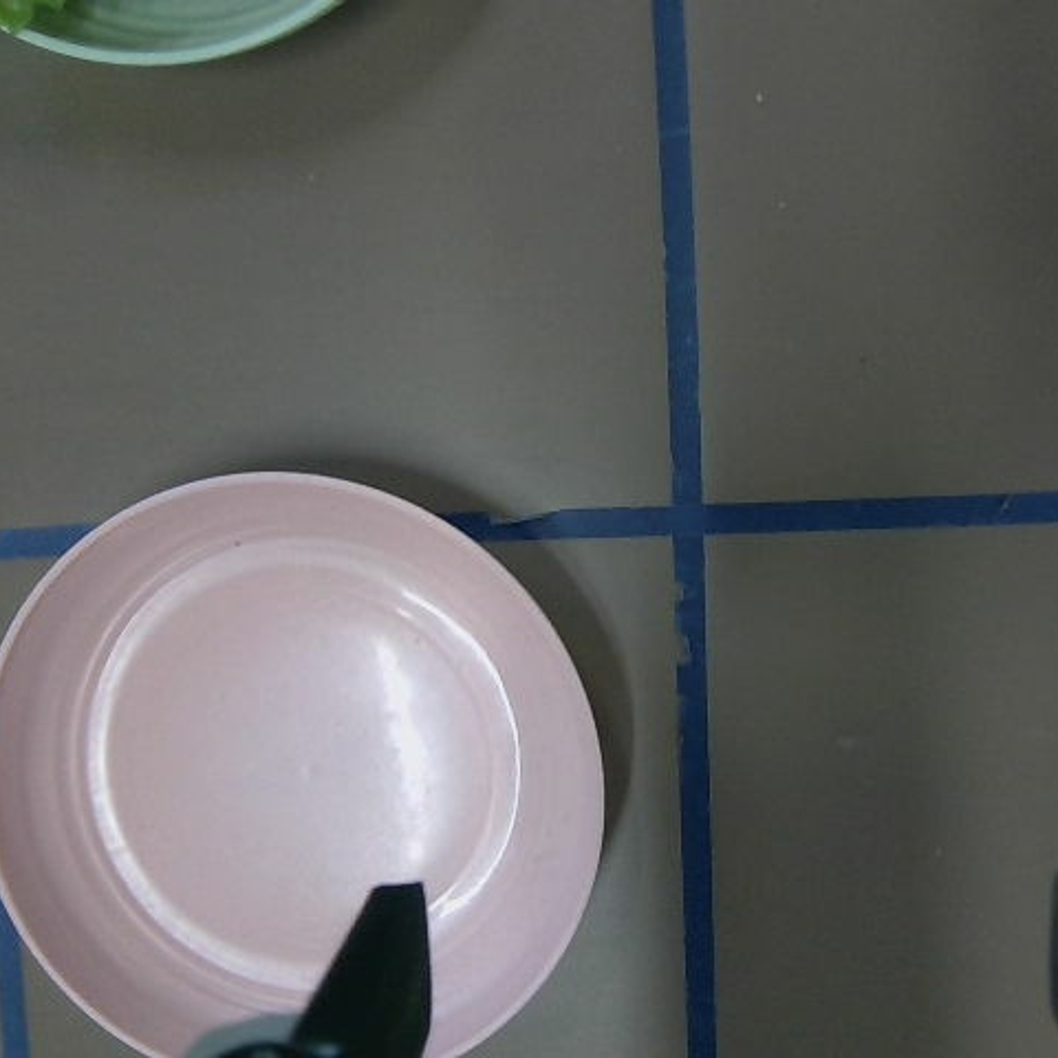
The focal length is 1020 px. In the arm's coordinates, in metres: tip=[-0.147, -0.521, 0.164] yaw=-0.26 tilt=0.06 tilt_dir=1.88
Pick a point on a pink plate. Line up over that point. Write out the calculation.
Pink plate: at (278, 699)
Going straight down, the gripper lands at: (715, 674)
Offset right in the image ≈ -0.145 m
Offset up in the image ≈ -0.006 m
Image right, in the arm's axes = (cos(yaw), sin(yaw)) = (cos(-0.26), sin(-0.26)) = (0.966, -0.257)
Image up, in the arm's axes = (-sin(yaw), cos(yaw)) = (0.257, 0.966)
Move = offset right × image right + offset up × image up = -0.145 × (0.966, -0.257) + (-0.006) × (0.257, 0.966) = (-0.142, 0.031) m
New position = tip + move = (-0.147, -0.521) + (-0.142, 0.031) = (-0.289, -0.490) m
Length of the move = √((-0.142)² + 0.031²) = 0.145 m
Lined up before moving (within 0.02 m)? 0.145 ≥ 0.02, so no
